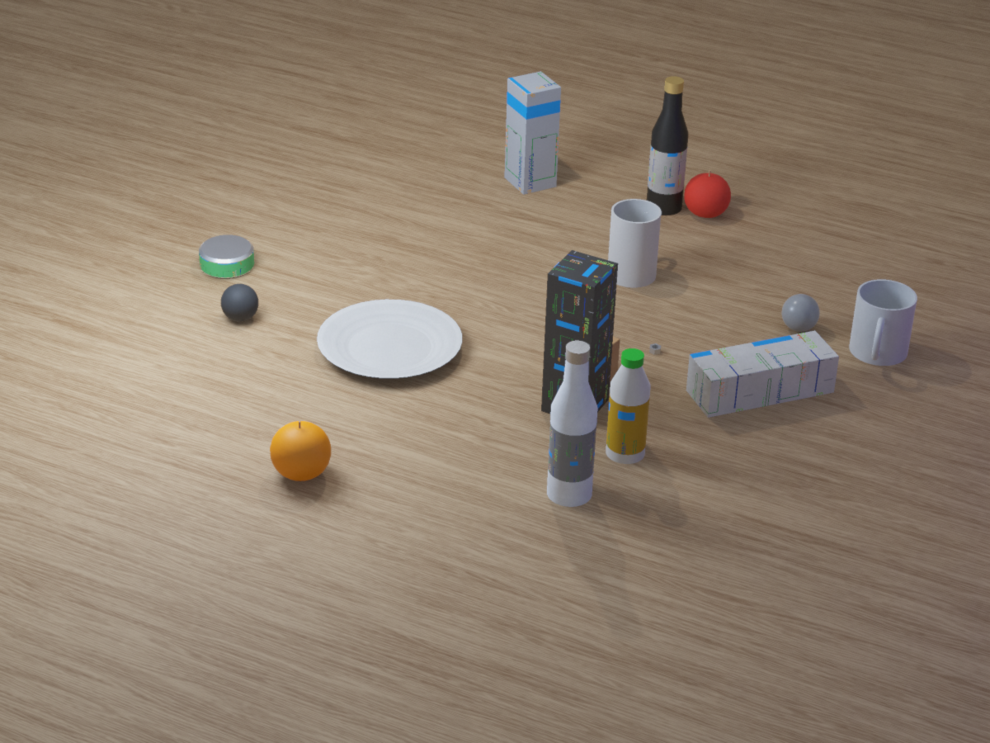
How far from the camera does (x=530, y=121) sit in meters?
3.18

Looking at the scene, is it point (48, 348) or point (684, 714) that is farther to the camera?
point (48, 348)

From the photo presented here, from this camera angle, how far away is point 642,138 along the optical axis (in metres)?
3.44

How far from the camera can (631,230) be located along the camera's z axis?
2957 mm

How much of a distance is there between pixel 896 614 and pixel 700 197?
38.78 inches

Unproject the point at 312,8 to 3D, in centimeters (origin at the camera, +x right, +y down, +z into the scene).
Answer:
(-36.7, -72.7, 388.0)

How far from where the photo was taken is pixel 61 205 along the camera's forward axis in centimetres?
318.5

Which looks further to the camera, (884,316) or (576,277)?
(884,316)

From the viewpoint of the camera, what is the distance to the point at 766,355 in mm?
2745

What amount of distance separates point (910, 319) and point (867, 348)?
7.5 centimetres

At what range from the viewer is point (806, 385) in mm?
2756

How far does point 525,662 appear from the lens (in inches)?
90.25

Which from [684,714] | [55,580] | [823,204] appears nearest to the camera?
[684,714]

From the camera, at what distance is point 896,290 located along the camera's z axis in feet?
9.39

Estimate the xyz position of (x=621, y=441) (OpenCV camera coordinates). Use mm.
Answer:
(171, 94, 2608)

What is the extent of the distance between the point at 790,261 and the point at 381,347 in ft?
2.30

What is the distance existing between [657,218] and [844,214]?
42.5 cm
